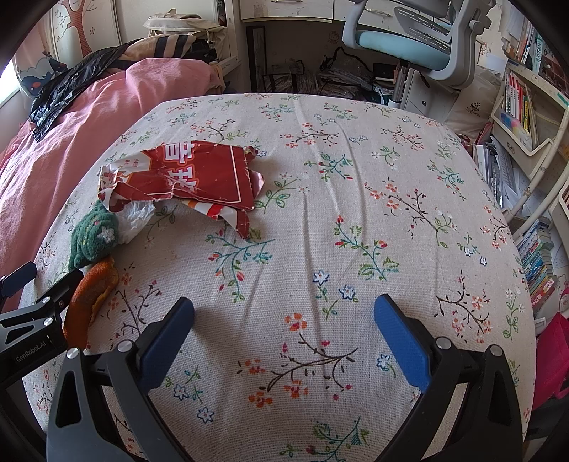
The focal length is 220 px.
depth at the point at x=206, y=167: 15.5 centimetres.
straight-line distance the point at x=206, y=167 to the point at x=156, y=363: 13.8 centimetres.
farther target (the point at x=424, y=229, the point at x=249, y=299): The point at x=424, y=229.
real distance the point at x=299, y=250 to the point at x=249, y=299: 4.3 centimetres.
